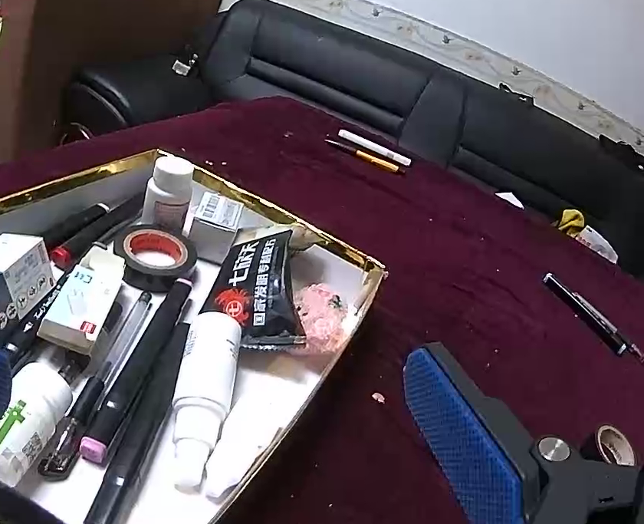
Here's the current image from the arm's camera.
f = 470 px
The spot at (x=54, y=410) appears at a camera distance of 178 mm.
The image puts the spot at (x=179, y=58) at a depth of 1582 mm.
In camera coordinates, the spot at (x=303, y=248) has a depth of 357 mm.
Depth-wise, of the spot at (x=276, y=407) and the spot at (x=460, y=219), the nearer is the spot at (x=276, y=407).
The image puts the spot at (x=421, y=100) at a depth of 1493 mm.
